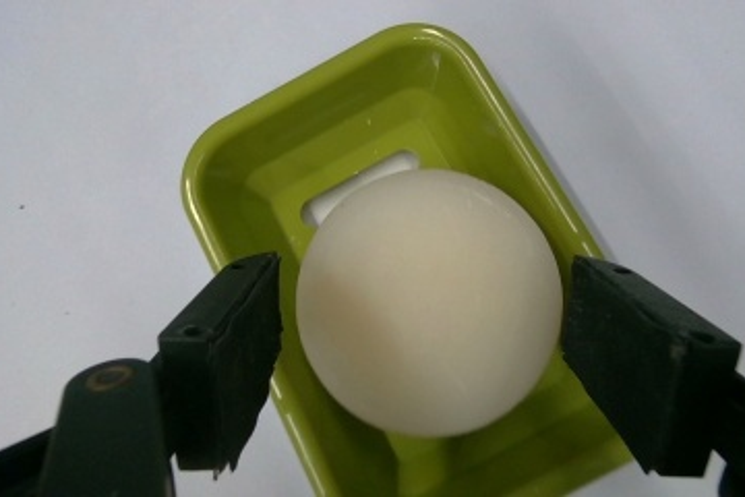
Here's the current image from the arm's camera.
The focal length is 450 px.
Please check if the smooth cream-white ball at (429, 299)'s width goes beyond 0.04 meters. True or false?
true
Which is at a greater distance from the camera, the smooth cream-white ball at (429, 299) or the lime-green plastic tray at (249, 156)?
the lime-green plastic tray
